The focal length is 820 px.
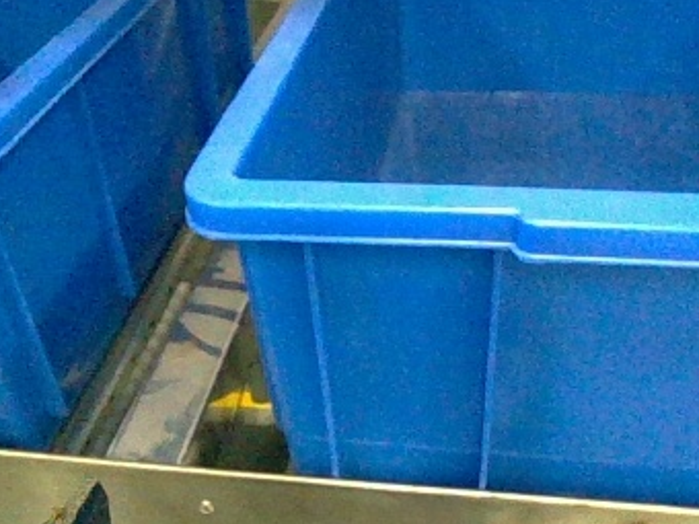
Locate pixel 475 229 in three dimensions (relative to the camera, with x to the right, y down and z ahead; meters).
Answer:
(0.041, -0.010, 0.266)

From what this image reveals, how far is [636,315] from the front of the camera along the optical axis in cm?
28.3

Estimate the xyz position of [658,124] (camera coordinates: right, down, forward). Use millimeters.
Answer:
(257, -113, 683)

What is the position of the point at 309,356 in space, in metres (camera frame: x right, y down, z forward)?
(-0.016, 0.039, 0.329)

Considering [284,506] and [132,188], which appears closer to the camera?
[284,506]

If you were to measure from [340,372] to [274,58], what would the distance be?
0.157 meters

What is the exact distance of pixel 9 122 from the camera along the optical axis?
1.171 ft

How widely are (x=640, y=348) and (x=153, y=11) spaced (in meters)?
0.370

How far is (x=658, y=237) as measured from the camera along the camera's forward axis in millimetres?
247

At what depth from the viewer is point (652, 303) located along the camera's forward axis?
10.95 inches

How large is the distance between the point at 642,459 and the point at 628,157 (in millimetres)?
363

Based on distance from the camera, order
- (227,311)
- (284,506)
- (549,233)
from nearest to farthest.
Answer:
(549,233) → (284,506) → (227,311)

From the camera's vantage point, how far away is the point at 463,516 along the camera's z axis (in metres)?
0.331

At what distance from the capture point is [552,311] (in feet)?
0.949

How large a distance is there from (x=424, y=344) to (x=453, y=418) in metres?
0.046

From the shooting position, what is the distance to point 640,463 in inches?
13.10

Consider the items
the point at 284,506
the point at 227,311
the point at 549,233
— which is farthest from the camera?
the point at 227,311

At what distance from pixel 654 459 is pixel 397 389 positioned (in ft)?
0.364

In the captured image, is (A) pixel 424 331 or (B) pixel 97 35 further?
(B) pixel 97 35

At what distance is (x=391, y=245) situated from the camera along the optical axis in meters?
0.284

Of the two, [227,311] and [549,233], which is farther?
[227,311]

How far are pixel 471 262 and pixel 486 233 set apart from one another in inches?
0.73

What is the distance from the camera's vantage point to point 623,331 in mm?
288
